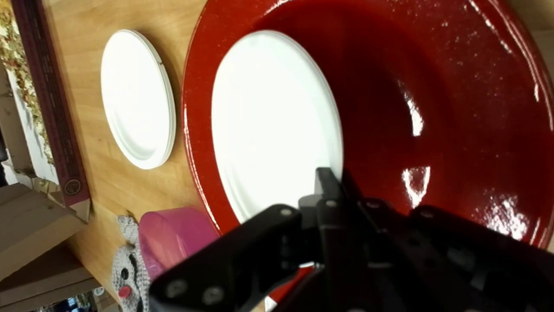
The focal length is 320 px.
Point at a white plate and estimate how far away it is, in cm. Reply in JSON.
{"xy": [137, 95], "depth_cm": 36.2}
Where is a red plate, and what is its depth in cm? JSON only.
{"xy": [431, 65], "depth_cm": 15.5}
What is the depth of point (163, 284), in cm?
8.4
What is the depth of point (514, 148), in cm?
13.4
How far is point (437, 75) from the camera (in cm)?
15.4
